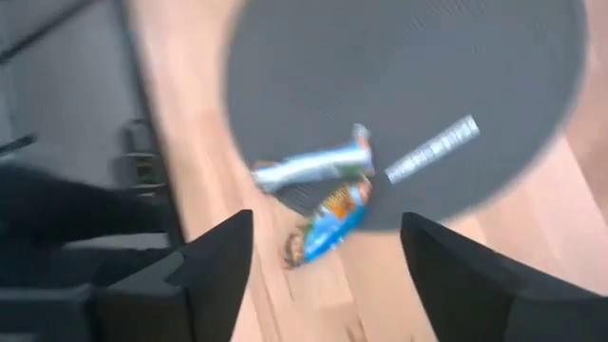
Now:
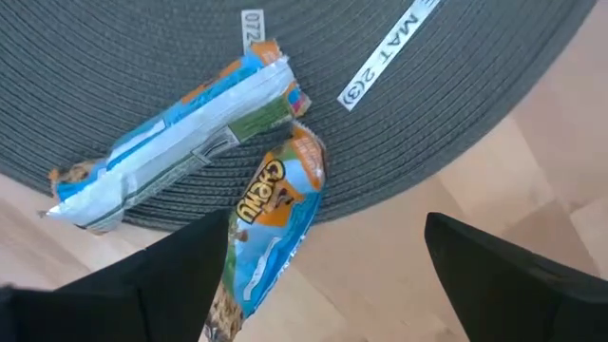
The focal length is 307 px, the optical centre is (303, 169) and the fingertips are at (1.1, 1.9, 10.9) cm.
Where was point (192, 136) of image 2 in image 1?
[321, 165]
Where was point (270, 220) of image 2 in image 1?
[337, 212]
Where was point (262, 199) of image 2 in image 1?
[337, 200]
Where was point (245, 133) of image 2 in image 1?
[342, 172]
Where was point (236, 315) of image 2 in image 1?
[302, 255]
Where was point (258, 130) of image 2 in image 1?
[347, 173]
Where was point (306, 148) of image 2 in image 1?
[363, 187]
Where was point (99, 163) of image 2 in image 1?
[280, 163]
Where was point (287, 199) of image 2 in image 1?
[348, 205]
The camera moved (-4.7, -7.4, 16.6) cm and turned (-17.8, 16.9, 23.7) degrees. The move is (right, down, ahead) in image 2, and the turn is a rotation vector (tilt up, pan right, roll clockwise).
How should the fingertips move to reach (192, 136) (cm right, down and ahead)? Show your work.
Match in image 1: (321, 165)
Lens distortion: small
With the camera's turn undone = (321, 165) rotated by (17.8, -16.9, -23.7) degrees = (205, 79)
Disparity in y = 79 - 136 = -57 px
Pixels from centre = 79 - 169 = -90 px
Depth = (focal length × move down - pixels from centre × move ahead) / disparity = (307 × (-7.4) - (-90) × 16.6) / (-57) = (-2271.8 - (-1494)) / (-57) = -777.8 / (-57) = 13.6 cm
Right of the camera = (x - centre x) × depth / focal length = (192 - 303) × 13.6 / 307 = -4.9 cm
Down from the camera = (y - centre y) × depth / focal length = (136 - 169) × 13.6 / 307 = -1.5 cm
Offset = (right, down, depth) - fingertips = (-4.9, -1.5, 13.6) - (1.1, 1.9, 10.9) = (-6.0, -3.4, 2.7) cm
Between the fingers? no
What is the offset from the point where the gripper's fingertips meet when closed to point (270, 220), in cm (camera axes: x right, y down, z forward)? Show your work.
Match in image 1: (337, 212)
Lens distortion: small
With the camera's turn undone = (337, 212) rotated by (17.8, -16.9, -23.7) degrees = (242, 119)
Disparity in y = 119 - 220 = -101 px
Pixels from centre = 119 - 169 = -50 px
Depth = (focal length × move down - pixels from centre × move ahead) / disparity = (307 × (-7.4) - (-50) × 16.6) / (-101) = (-2271.8 - (-830)) / (-101) = -1441.8 / (-101) = 14.3 cm
Right of the camera = (x - centre x) × depth / focal length = (270 - 303) × 14.3 / 307 = -1.5 cm
Down from the camera = (y - centre y) × depth / focal length = (220 - 169) × 14.3 / 307 = 2.4 cm
Offset = (right, down, depth) - fingertips = (-1.5, 2.4, 14.3) - (1.1, 1.9, 10.9) = (-2.6, 0.5, 3.4) cm
Between the fingers? no
